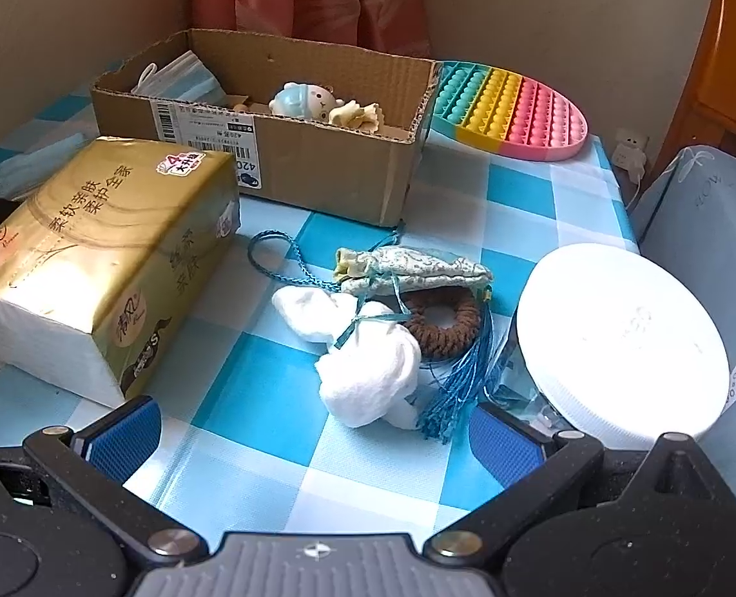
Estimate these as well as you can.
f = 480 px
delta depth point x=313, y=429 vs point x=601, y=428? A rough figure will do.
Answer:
0.06 meters.
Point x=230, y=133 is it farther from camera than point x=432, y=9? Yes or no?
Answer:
No.
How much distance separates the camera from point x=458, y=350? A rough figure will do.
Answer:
0.23 meters.
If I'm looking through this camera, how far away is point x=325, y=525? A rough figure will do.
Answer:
0.17 meters.
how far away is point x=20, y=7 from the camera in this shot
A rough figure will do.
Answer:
0.30 meters.
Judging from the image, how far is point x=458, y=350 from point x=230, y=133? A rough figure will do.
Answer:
0.18 meters.
